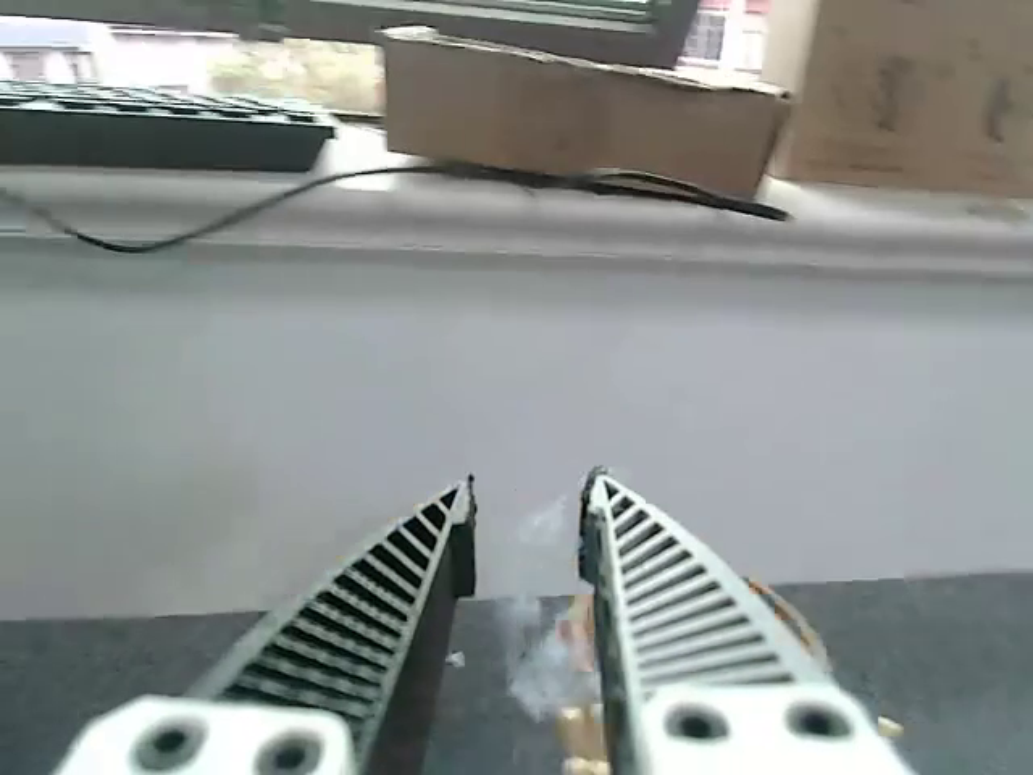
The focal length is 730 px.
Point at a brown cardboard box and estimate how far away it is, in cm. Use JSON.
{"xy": [468, 100], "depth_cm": 32.5}
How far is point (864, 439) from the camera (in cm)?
46.9
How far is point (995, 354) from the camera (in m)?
0.458
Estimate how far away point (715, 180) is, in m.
0.346
